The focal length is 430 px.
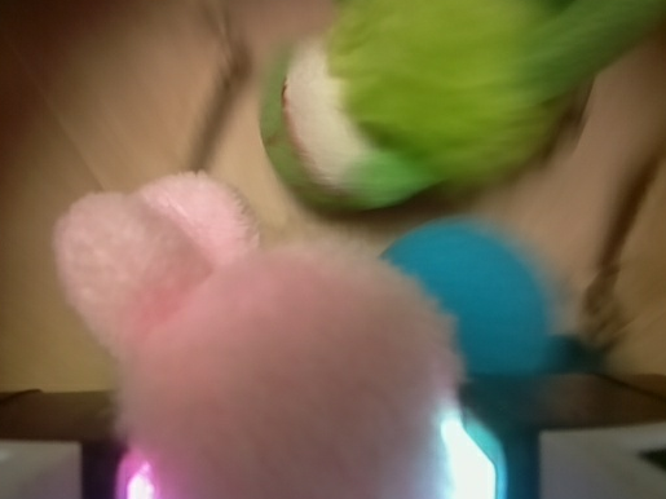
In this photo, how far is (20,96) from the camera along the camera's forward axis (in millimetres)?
110

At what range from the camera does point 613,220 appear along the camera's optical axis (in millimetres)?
110

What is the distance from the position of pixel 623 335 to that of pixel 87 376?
5.50 inches

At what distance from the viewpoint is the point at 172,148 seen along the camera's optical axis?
0.355ft

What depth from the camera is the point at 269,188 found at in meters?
0.110

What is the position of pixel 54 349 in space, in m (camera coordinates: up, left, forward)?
(-0.027, 0.075, 0.106)

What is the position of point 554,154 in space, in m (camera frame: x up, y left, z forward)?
(0.024, -0.056, 0.111)

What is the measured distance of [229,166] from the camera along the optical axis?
0.361ft

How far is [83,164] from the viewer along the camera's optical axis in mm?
109

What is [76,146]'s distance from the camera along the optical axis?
10.9 cm

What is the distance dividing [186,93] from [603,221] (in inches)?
4.37

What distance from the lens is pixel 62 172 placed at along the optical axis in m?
0.109

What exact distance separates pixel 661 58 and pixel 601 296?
65 millimetres

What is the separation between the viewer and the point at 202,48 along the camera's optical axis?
0.352 ft

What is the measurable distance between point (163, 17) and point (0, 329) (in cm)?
9.6

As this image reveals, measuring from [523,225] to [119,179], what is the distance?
10.5 centimetres

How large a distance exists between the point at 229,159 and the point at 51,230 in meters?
0.053

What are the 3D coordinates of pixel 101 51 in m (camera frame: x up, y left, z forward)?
(0.054, 0.062, 0.109)
